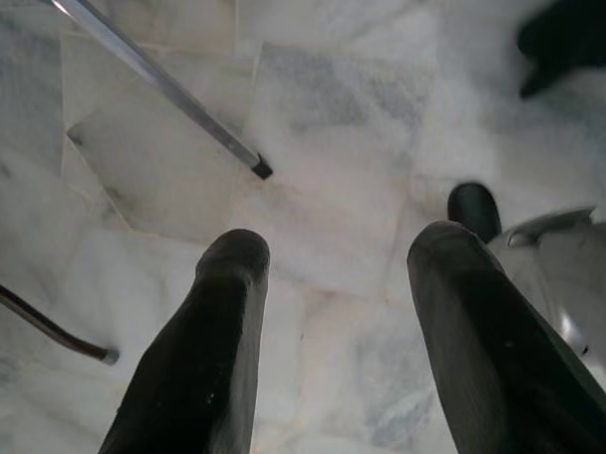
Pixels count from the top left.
Looking through the camera, pixel 108,337 is about 72.4 cm away.
Along the camera's viewing axis, pixel 101,202 is 68.5 cm out.
Looking through the camera, pixel 120,276 is about 69.6 cm away.
Measured in 3D, the distance from pixel 559,310 to pixel 120,276 is 65.4 cm.
From the viewpoint of this photo, pixel 176,149 is 64.5 cm away.
The camera is separated from pixel 559,310 by 25.7 cm.
The distance from the camera to pixel 255,107 is 61.5 cm.
